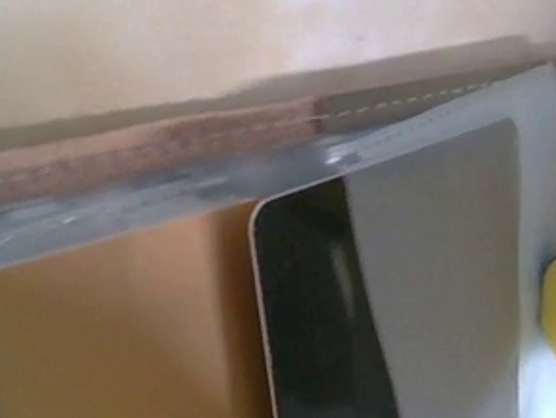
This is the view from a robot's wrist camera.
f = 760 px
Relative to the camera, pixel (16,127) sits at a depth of 81mm.
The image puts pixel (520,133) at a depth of 122mm.
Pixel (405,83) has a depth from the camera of 110mm.
